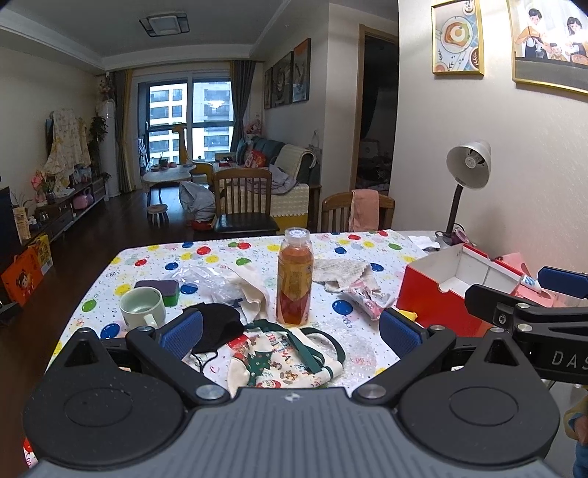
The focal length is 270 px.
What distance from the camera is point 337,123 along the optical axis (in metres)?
2.230

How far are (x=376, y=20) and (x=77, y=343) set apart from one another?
288.8 centimetres

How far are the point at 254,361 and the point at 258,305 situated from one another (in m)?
0.135

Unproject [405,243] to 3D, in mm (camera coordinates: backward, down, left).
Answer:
(-896, -3, -393)

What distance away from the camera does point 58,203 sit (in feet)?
7.501

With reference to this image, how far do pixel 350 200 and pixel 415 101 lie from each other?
63.5 cm

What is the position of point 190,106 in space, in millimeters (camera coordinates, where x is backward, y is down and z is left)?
(-4296, -2513, 1824)

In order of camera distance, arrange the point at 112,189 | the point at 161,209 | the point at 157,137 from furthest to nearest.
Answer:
the point at 157,137 > the point at 112,189 > the point at 161,209

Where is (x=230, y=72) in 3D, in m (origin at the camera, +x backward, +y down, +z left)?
(-4.124, -3.072, 1.074)

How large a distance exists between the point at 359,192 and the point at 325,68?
1.410m

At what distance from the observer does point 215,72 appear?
13.525 ft

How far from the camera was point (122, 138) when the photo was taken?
3901mm

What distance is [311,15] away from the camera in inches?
79.70

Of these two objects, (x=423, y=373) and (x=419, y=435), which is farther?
(x=423, y=373)

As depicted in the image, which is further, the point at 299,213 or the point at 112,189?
the point at 112,189

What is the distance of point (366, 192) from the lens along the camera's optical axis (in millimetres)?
1396

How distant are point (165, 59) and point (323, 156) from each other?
3.366 metres

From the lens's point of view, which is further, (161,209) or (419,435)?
(161,209)

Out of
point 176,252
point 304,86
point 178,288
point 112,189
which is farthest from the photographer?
point 112,189

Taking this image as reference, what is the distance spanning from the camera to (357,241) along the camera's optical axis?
2.946 feet

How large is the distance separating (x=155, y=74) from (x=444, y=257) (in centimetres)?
521.7

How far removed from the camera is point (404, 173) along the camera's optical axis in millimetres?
1331

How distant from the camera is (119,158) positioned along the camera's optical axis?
399.7 centimetres
